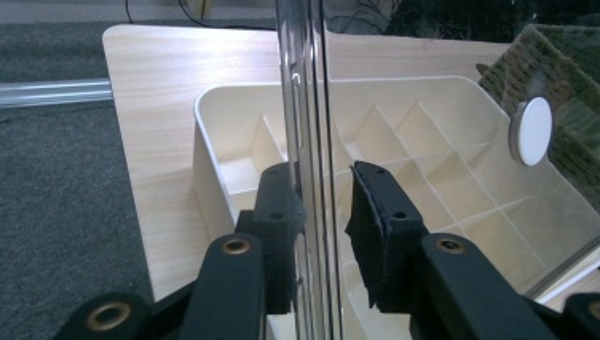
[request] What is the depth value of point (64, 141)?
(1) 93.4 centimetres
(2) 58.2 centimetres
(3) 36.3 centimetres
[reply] (1) 93.4 centimetres
